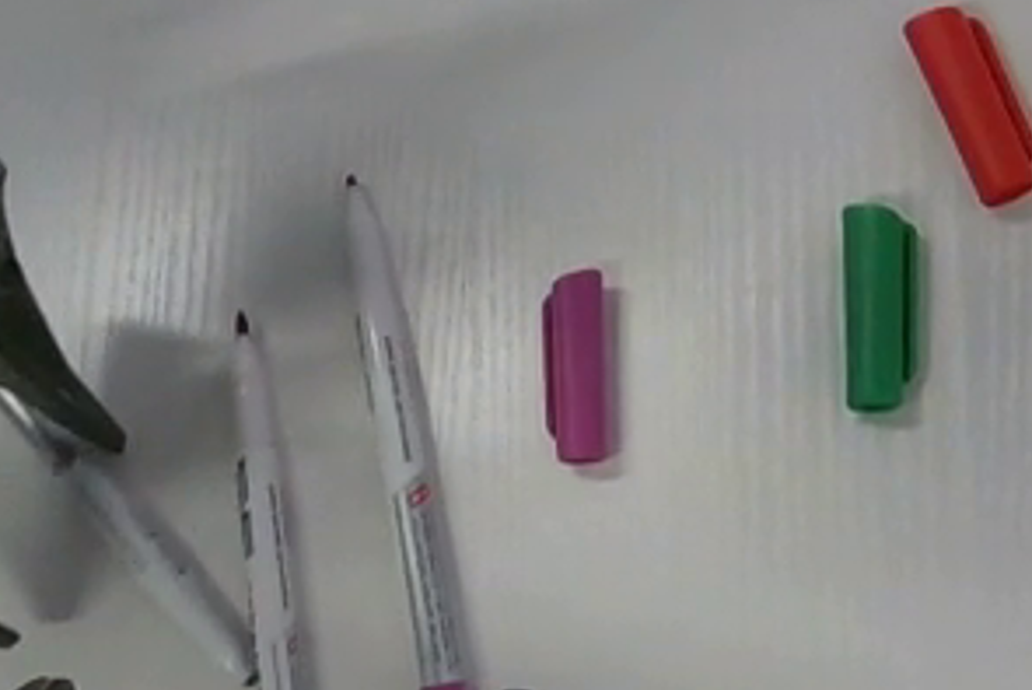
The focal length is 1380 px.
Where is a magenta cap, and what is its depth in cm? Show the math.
Location: (582, 366)
Endpoints: (578, 271), (578, 464)
Apparent size = 464 - 271 = 193 px
Physical size ≈ 4.2 cm
Depth = focal length * physical size / apparent size = 1380 * 4.2 / 193 = 30.0 cm
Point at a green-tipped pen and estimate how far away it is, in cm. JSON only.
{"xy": [148, 544], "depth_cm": 34.4}
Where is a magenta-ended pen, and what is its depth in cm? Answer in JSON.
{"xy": [407, 471], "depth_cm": 32.0}
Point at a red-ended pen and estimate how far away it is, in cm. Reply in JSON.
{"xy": [278, 600], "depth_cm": 32.8}
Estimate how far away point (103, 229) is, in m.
0.364
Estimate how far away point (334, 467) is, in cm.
33.0
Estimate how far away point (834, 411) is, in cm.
28.5
